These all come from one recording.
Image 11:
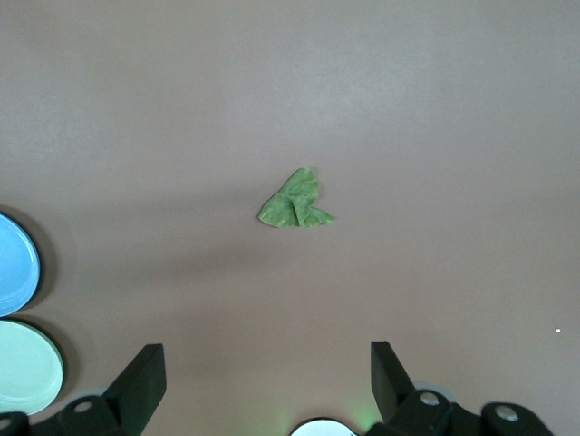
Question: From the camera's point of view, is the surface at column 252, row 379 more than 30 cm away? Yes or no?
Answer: yes

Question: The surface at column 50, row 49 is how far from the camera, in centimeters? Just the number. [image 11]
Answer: 53.8

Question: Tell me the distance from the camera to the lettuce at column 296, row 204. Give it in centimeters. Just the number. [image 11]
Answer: 58.8

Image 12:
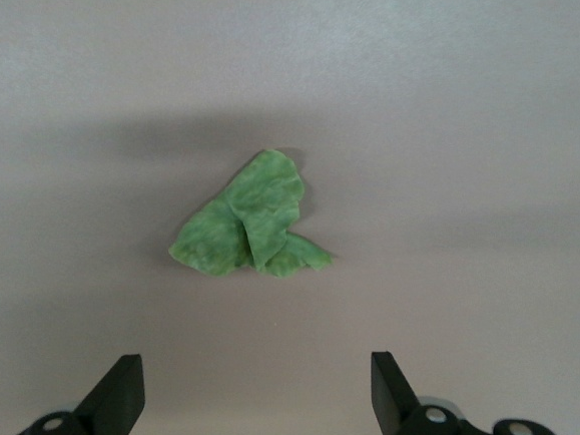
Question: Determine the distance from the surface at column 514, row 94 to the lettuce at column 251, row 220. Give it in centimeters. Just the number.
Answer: 21.5

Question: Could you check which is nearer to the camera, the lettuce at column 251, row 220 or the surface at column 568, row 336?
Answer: lettuce at column 251, row 220

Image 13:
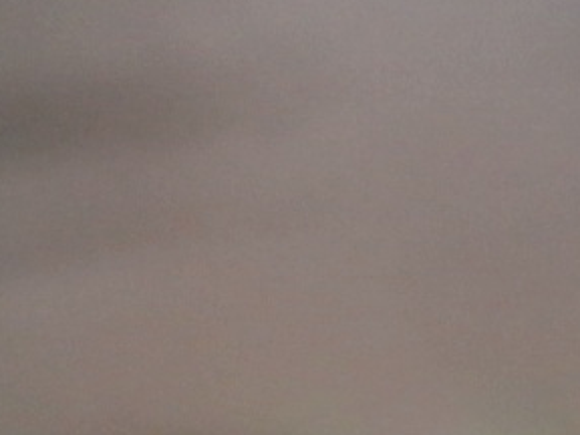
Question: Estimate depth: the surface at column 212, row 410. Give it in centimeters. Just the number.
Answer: 57.6

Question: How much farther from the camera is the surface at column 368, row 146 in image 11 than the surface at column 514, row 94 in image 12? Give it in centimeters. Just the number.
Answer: 30.0

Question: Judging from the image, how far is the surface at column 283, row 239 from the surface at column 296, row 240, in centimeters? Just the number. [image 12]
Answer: 1.1

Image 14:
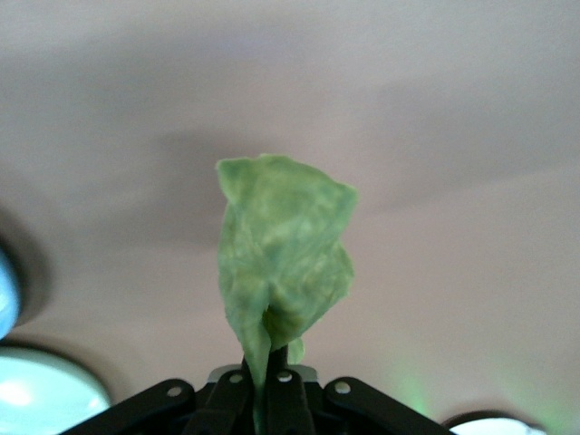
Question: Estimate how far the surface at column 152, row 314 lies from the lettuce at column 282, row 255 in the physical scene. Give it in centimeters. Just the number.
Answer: 29.3

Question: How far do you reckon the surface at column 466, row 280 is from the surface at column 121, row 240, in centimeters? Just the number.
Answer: 33.1

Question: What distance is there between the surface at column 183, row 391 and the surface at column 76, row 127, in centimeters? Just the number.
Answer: 22.4

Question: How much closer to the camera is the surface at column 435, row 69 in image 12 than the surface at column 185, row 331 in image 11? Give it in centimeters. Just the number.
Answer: 37.4

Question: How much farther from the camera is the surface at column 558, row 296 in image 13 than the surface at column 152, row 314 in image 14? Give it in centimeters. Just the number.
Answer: 19.4

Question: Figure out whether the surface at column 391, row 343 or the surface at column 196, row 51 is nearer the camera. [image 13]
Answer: surface at column 196, row 51

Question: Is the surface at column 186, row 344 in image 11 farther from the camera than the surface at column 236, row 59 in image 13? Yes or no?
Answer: yes

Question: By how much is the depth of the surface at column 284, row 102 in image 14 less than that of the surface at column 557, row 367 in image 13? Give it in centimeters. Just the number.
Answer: 34.5

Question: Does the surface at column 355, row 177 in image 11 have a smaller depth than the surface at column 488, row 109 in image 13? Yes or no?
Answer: no

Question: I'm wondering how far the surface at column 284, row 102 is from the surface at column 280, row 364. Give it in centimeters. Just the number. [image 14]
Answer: 18.1

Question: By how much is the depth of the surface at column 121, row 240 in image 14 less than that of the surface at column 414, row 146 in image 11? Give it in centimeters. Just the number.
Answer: 27.7

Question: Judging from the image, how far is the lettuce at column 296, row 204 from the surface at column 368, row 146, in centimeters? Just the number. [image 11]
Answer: 15.4

